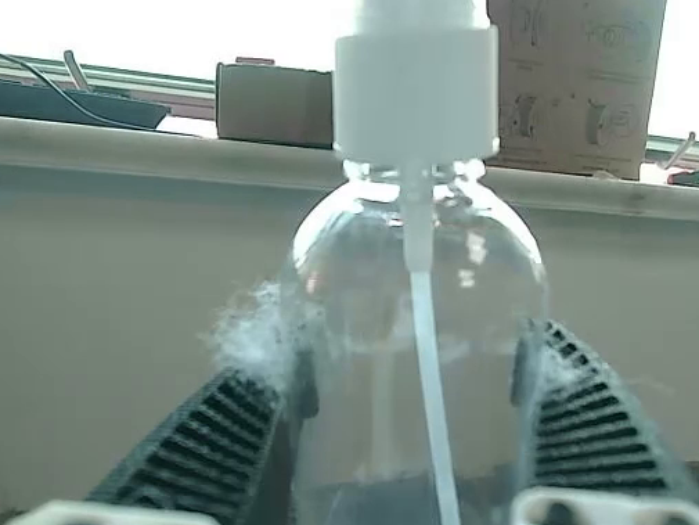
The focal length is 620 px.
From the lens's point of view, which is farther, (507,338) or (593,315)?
(593,315)

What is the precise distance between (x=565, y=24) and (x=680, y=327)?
29.7cm

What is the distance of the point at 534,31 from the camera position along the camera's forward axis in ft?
1.775

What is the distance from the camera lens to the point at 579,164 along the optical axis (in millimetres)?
564

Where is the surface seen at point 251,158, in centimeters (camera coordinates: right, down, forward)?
(-6.7, -7.1, 42.4)

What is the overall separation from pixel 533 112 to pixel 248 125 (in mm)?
268

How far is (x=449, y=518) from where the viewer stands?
106 millimetres

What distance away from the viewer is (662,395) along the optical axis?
0.585 m

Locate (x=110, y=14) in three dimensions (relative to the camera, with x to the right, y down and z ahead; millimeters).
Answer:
(-290, -300, 751)

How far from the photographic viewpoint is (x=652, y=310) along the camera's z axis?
57.2cm

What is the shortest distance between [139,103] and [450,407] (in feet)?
1.244

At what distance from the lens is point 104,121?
41.3 centimetres

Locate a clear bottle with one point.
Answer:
[415,310]

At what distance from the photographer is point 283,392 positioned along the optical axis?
111 mm

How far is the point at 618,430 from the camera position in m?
0.092

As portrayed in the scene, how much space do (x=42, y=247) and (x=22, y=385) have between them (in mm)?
94

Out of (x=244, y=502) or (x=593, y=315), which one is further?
(x=593, y=315)

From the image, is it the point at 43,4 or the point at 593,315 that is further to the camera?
the point at 43,4
